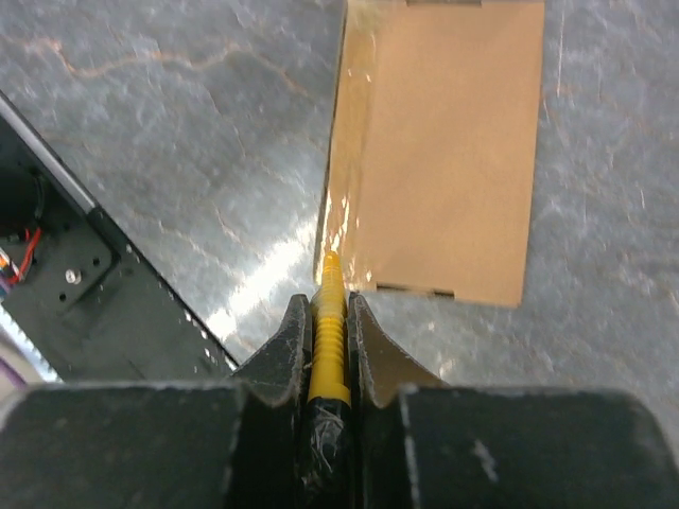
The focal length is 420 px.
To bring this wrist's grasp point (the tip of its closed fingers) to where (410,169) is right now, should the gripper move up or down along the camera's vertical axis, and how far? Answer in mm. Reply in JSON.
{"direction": "up", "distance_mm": 74}

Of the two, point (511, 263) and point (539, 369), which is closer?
point (511, 263)

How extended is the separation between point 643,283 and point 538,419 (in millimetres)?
310

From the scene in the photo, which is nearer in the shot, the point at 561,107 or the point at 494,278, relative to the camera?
the point at 494,278

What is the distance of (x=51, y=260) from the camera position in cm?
33.3

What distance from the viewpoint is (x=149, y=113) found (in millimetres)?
340

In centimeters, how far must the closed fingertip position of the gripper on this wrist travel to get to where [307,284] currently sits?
16.3

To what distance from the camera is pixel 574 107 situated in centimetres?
29.1

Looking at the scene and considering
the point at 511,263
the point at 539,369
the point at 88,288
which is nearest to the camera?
the point at 511,263

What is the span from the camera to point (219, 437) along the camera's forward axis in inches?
1.29

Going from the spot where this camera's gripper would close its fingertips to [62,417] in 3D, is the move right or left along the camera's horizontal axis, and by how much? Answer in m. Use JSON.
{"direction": "left", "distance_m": 0.020}

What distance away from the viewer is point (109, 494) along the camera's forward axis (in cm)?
3.0

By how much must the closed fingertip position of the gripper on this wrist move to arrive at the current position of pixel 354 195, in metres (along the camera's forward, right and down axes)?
(0.124, 0.014, -0.057)

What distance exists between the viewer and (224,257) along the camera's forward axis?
1.056 ft

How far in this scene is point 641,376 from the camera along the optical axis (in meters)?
0.274

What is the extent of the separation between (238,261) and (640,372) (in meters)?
0.292

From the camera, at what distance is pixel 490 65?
26.8cm

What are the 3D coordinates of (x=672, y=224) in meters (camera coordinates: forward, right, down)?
(0.277, 0.226, -0.021)

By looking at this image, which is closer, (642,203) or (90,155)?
(642,203)

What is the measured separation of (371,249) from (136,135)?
223 millimetres

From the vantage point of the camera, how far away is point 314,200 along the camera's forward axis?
0.314 meters

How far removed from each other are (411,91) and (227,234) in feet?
0.559

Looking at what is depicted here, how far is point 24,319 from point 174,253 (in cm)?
14.1

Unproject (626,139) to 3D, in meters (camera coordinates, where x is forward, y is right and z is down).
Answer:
(0.285, 0.201, -0.080)

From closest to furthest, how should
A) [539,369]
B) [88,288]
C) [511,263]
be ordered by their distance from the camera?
1. [511,263]
2. [539,369]
3. [88,288]

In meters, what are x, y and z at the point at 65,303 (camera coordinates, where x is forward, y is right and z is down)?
(0.330, -0.219, 0.039)

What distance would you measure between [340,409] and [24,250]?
360 millimetres
